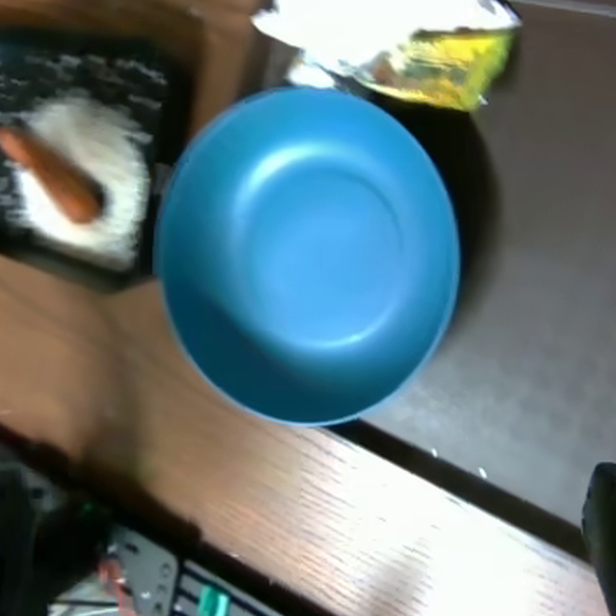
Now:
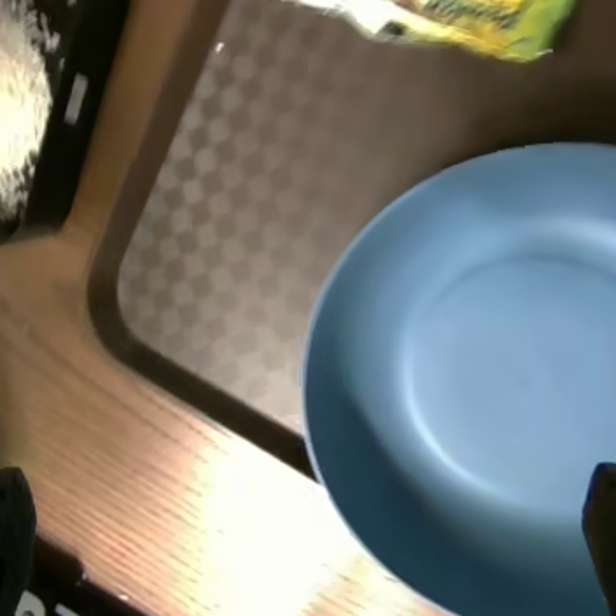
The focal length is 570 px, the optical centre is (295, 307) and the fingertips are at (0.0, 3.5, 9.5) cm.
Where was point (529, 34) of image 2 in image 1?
[475, 88]
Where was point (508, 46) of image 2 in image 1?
[462, 99]
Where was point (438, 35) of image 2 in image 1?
[409, 99]
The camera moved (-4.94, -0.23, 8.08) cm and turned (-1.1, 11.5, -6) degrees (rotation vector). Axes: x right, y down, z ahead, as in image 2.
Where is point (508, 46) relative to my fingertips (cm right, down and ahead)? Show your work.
In image 1: (462, 99)
Lens distortion: small
Without the rotation = (462, 99) rotated by (1.1, -11.5, 6) degrees = (364, 107)
Parallax in x = 364 - 508 = -144 px
Pixels from centre = 364 - 295 = 69 px
Depth = (focal length * move right - pixels from centre * move ahead) / parallax = (570 * (-4.94) - 69 * 8.08) / (-144) = (-2815.8 - 557.52) / (-144) = -3373.32 / (-144) = 23.4 cm
Right of the camera = (x - centre x) * depth / focal length = (508 - 295) * 23.4 / 570 = 8.7 cm
Down from the camera = (y - centre y) * depth / focal length = (46 - 307) * 23.4 / 570 = -10.7 cm
Offset = (right, down, depth) - fingertips = (8.7, -10.7, 23.4) - (0.0, 3.5, 9.5) = (8.7, -14.2, 13.9) cm
Would the fingertips close on that exact spot? no
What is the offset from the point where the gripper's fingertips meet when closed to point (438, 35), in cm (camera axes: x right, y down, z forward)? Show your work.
In image 1: (409, 99)
Lens distortion: small
Without the rotation = (409, 99) rotated by (1.1, -11.5, 6) degrees = (315, 98)
Parallax in x = 315 - 438 = -123 px
Pixels from centre = 315 - 295 = 20 px
Depth = (focal length * move right - pixels from centre * move ahead) / parallax = (570 * (-4.94) - 20 * 8.08) / (-123) = (-2815.8 - 161.6) / (-123) = -2977.4 / (-123) = 24.2 cm
Right of the camera = (x - centre x) * depth / focal length = (438 - 295) * 24.2 / 570 = 6.1 cm
Down from the camera = (y - centre y) * depth / focal length = (35 - 307) * 24.2 / 570 = -11.5 cm
Offset = (right, down, depth) - fingertips = (6.1, -11.5, 24.2) - (0.0, 3.5, 9.5) = (6.1, -15.0, 14.7) cm
Would the fingertips close on that exact spot? no
